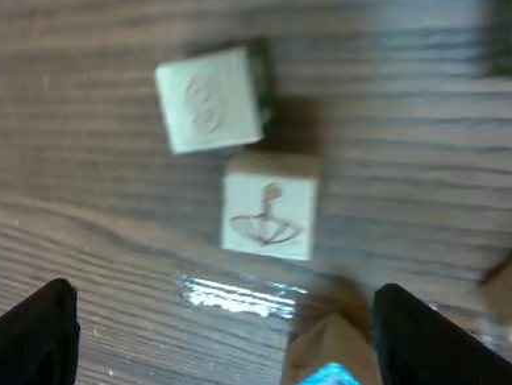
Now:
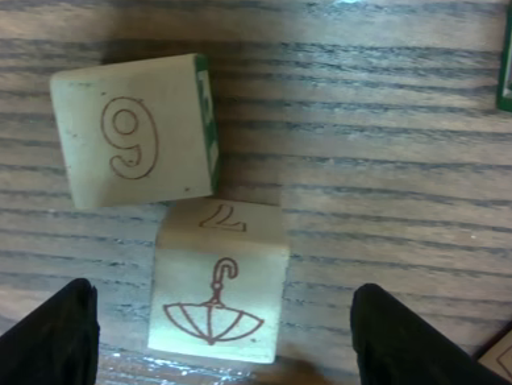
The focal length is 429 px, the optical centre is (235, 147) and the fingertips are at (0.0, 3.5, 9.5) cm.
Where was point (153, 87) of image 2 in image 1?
[218, 72]
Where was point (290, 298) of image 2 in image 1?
[329, 226]
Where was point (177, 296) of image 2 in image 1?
[240, 210]
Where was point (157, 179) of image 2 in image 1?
[223, 133]
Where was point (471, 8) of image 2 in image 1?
out of view
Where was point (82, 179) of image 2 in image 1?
[176, 136]
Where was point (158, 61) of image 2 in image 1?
[221, 55]
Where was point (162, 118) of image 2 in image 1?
[224, 92]
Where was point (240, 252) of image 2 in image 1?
[283, 179]
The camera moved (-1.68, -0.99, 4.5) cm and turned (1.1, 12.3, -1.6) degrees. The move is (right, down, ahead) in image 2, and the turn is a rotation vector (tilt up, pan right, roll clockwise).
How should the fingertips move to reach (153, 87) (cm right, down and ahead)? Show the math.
Same point in image 1: (218, 72)
Lens distortion: small
Without the rotation = (218, 72) rotated by (-1.1, -12.3, 1.6) degrees = (126, 76)
Shift in x = 126 - 153 = -27 px
Pixels from centre = 126 - 235 = -109 px
Depth = (focal length * move right - pixels from centre * move ahead) / shift = (429 * (-1.68) - (-109) * 4.5) / (-27) = (-720.72 - (-490.5)) / (-27) = -230.22 / (-27) = 8.5 cm
Right of the camera = (x - centre x) * depth / focal length = (153 - 235) * 8.5 / 429 = -1.6 cm
Down from the camera = (y - centre y) * depth / focal length = (87 - 147) * 8.5 / 429 = -1.2 cm
Offset = (right, down, depth) - fingertips = (-1.6, -1.2, 8.5) - (0.0, 3.5, 9.5) = (-1.6, -4.7, -1.0) cm
Would the fingertips close on that exact spot? no
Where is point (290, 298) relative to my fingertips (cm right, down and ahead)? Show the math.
Same point in image 1: (329, 226)
Lens distortion: small
Without the rotation = (329, 226) rotated by (-1.1, -12.3, 1.6) degrees = (233, 234)
Shift in y = 234 - 298 = -64 px
Pixels from centre = 234 - 147 = 87 px
Depth = (focal length * move down - pixels from centre * move ahead) / shift = (429 * (-0.99) - 87 * 4.5) / (-64) = (-424.71 - 391.5) / (-64) = -816.21 / (-64) = 12.8 cm
Right of the camera = (x - centre x) * depth / focal length = (290 - 235) * 12.8 / 429 = 1.6 cm
Down from the camera = (y - centre y) * depth / focal length = (298 - 147) * 12.8 / 429 = 4.5 cm
Offset = (right, down, depth) - fingertips = (1.6, 4.5, 12.8) - (0.0, 3.5, 9.5) = (1.6, 1.0, 3.3) cm
Would the fingertips close on that exact spot? no
